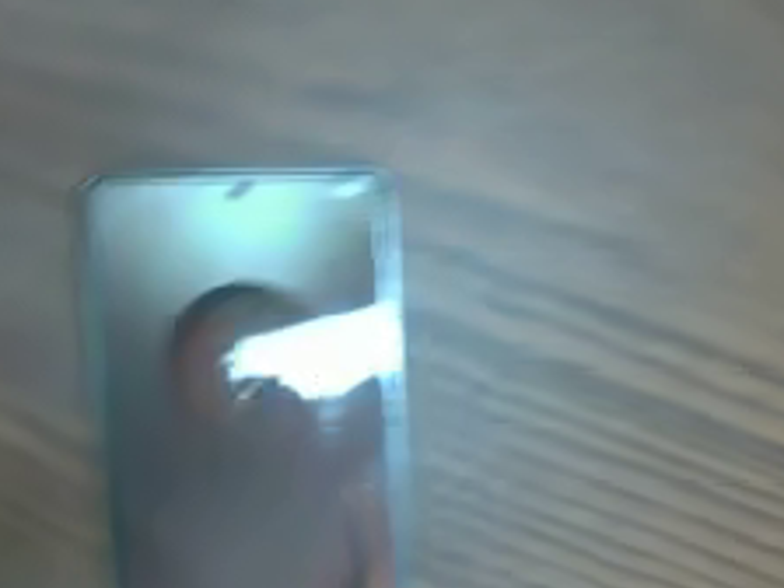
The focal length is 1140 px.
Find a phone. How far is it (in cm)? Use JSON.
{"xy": [243, 264], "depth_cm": 29.7}
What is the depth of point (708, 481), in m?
0.358
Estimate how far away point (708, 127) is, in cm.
34.5
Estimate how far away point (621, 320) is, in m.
0.343
